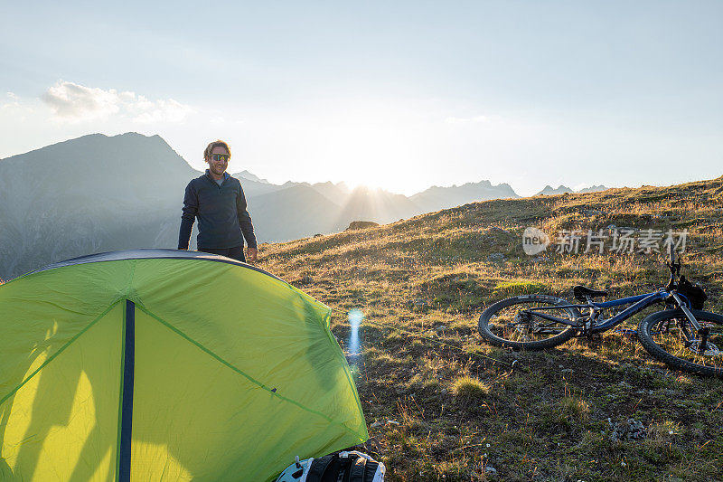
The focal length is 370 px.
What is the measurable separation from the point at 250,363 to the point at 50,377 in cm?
178

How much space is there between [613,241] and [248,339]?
16.0 meters

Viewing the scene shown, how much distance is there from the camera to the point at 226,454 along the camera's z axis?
3.55 m

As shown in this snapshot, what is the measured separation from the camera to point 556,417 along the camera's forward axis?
4562mm

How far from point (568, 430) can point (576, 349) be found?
2268 millimetres

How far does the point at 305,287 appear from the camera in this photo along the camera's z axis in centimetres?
1415

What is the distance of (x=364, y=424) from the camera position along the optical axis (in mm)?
4379

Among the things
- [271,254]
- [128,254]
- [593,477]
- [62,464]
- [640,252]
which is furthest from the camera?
[271,254]

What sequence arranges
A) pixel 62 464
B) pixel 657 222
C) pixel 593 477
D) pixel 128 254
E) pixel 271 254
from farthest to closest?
pixel 271 254, pixel 657 222, pixel 128 254, pixel 593 477, pixel 62 464

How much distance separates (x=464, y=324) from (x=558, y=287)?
3.53 metres

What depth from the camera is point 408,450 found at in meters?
4.26

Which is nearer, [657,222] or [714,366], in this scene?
[714,366]

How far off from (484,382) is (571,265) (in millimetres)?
8972

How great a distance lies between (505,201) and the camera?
33625 mm

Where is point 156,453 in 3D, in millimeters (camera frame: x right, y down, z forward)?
(-1830, 1899, 3330)

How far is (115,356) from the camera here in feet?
11.7

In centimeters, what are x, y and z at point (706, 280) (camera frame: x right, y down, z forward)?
(874, 101, 944)

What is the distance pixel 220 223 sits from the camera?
716 centimetres

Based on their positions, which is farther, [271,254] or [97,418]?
[271,254]

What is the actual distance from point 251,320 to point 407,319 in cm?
528

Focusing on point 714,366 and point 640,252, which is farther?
point 640,252

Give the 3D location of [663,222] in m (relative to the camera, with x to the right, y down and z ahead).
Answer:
(14.15, -0.89, 17.44)

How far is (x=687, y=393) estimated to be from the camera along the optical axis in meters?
4.83
